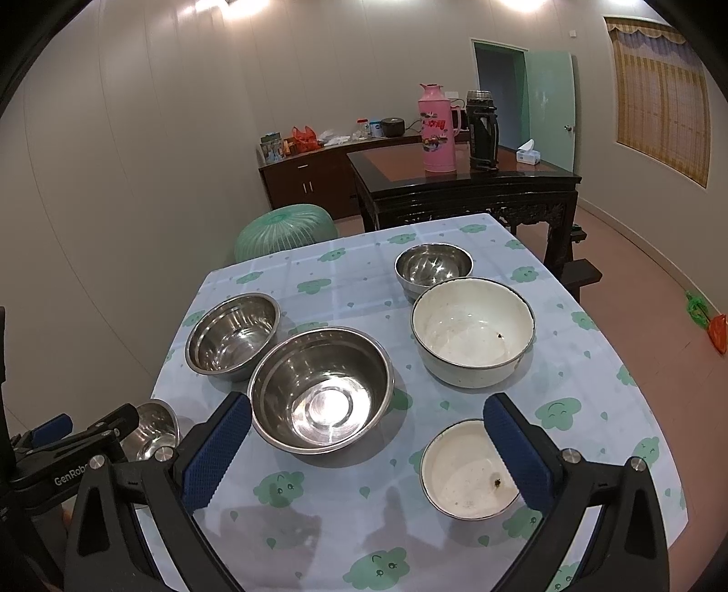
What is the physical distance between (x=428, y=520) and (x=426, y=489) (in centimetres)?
5.4

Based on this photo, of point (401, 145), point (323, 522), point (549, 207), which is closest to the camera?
point (323, 522)

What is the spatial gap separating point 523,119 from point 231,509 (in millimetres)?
4078

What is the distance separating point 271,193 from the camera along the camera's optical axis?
2.469 m

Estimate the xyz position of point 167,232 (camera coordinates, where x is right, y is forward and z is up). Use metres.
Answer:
(-0.769, 0.844, 0.309)

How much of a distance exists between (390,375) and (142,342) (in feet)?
2.567

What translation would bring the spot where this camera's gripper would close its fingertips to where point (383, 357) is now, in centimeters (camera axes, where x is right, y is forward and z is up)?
(1.8, 19.0, -1.5)

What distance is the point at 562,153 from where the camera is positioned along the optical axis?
2.218 metres

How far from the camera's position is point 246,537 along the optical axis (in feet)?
0.715

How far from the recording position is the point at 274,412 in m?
0.320

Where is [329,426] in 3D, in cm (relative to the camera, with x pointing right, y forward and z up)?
(-4.6, 32.2, -13.9)

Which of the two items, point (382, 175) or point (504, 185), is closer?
point (504, 185)

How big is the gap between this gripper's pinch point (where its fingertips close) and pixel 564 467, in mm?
92

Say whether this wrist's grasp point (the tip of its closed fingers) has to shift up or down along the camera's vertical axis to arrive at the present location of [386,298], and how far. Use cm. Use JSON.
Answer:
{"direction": "up", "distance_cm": 6.1}

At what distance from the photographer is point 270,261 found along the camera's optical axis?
662 mm

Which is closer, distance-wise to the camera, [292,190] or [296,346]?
[296,346]

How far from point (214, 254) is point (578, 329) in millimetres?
1451

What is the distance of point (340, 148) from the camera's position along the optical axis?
2.316 m

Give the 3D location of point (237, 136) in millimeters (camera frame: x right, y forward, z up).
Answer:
(-1016, 1708, 1385)

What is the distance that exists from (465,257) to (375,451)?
32.9 centimetres

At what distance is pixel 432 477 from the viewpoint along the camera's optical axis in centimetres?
23.5

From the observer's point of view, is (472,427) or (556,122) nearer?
(472,427)

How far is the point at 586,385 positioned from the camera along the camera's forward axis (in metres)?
0.280

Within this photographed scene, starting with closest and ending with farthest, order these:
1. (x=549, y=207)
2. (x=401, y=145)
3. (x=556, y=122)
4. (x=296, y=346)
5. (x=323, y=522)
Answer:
(x=323, y=522)
(x=296, y=346)
(x=549, y=207)
(x=401, y=145)
(x=556, y=122)

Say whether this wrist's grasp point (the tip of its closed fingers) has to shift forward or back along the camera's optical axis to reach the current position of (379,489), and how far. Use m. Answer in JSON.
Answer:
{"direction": "forward", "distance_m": 0.126}

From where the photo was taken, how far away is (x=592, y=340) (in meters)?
0.324

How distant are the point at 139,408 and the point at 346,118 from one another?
299.3cm
